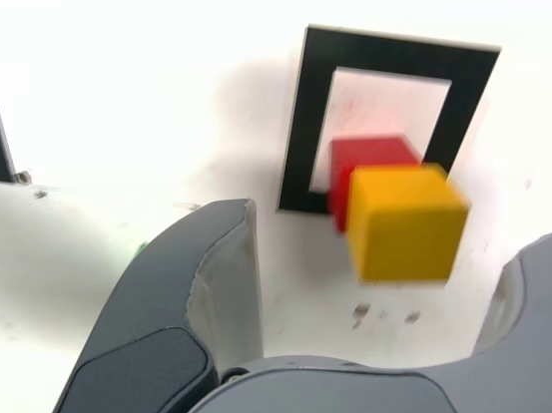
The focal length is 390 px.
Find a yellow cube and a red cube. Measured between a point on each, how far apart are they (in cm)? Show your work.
Yellow cube: at (406, 212), depth: about 15.5 cm
Red cube: at (350, 154), depth: about 20.3 cm
Gap across the image: about 3.5 cm
Depth gap = 20.3 - 15.5 = 4.8 cm
Straight-line distance = sqrt(gap across the image^2 + depth gap^2) = sqrt(3.5^2 + 4.8^2) = 5.9 cm
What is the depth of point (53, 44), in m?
0.20
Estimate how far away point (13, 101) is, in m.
0.22
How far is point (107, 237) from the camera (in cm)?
27.1
